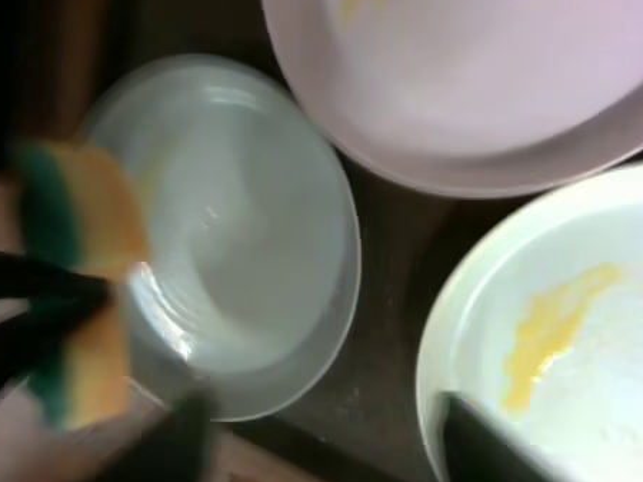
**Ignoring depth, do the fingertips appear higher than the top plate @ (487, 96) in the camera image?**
no

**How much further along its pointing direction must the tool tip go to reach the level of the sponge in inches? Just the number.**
4.0

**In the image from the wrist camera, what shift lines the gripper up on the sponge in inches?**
3.8 to the left, 0.0 up

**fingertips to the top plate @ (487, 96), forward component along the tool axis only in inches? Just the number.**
5.2

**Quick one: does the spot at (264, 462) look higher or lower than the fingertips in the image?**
lower

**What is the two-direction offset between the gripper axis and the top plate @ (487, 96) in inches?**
2.8 to the right, 1.8 up

